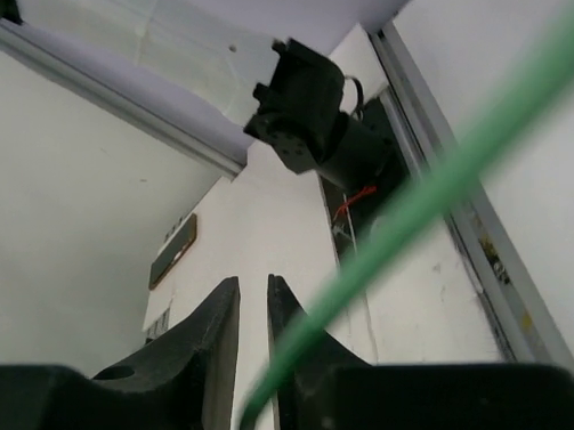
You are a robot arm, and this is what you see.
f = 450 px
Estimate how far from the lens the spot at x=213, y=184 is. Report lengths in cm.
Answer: 83.5 cm
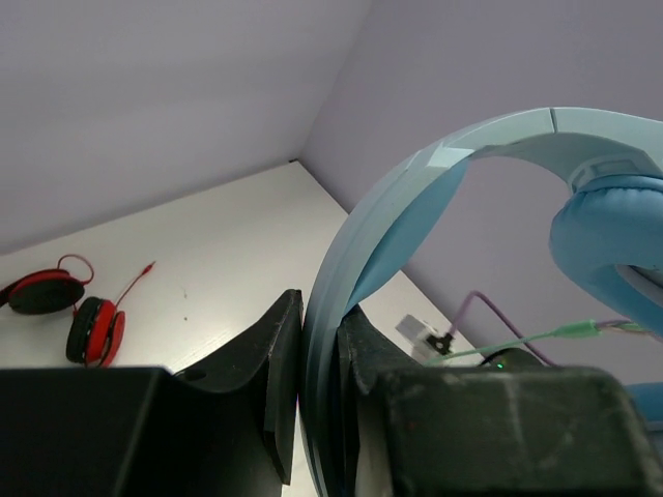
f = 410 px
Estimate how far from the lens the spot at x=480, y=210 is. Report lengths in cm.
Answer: 80.0 cm
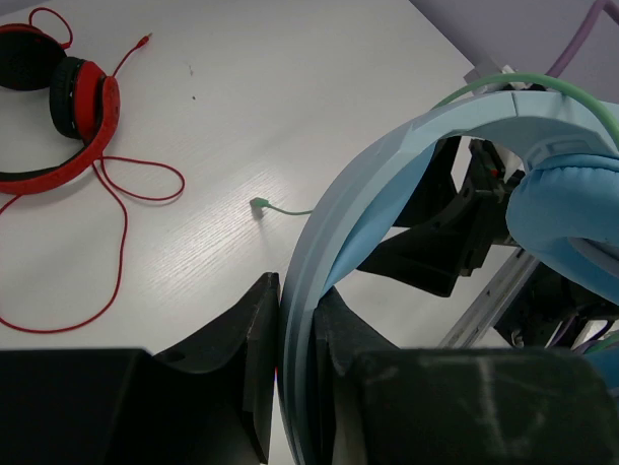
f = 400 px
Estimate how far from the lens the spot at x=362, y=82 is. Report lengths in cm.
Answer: 64.1 cm
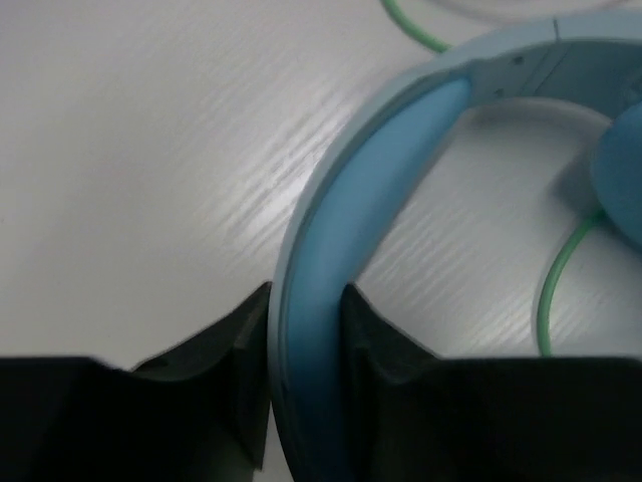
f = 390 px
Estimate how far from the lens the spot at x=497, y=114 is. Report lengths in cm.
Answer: 14.9 cm
